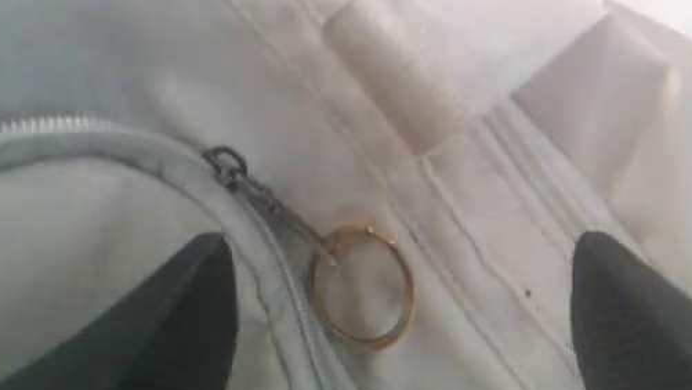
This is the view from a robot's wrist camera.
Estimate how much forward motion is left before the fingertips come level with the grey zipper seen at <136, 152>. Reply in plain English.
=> The forward distance from the fingertips along the tool axis to the grey zipper seen at <136, 152> is 2.9 cm.
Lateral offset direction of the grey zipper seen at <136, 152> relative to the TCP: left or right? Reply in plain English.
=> To center on the grey zipper seen at <136, 152>, the arm must translate left.
